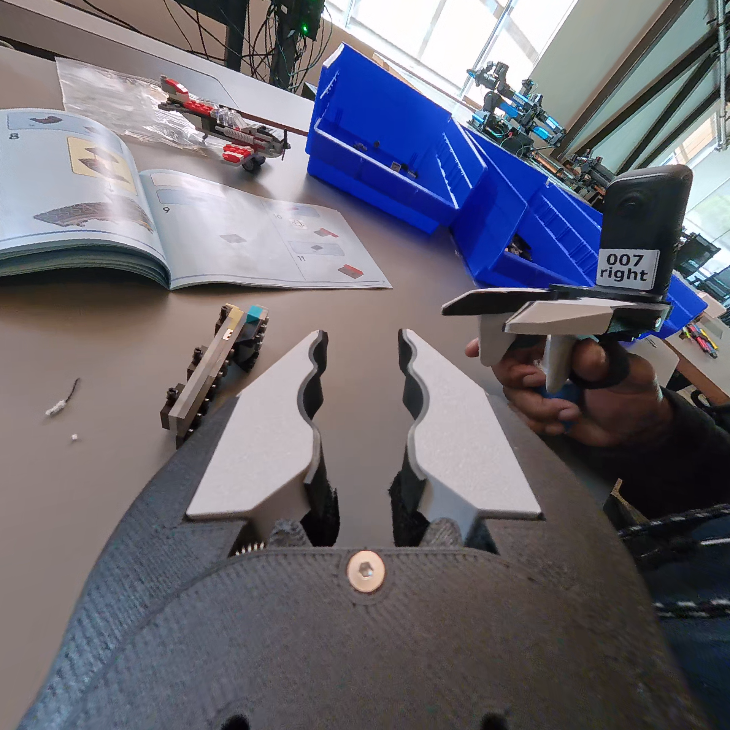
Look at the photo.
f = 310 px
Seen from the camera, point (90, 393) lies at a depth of 0.14 meters.
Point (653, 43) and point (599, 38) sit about 0.89 meters from each other.
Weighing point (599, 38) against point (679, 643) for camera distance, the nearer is point (679, 643).
